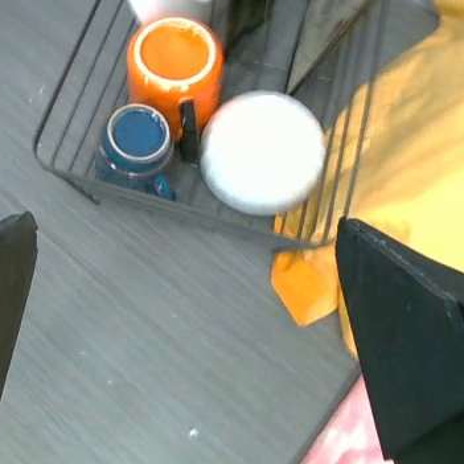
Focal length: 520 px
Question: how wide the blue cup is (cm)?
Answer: 5.9cm.

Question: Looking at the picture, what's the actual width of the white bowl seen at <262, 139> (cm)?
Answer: 10.6cm.

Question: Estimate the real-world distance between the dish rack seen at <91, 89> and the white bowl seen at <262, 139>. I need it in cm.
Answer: 21.7cm.

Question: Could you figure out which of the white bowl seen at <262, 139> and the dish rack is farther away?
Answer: The dish rack.

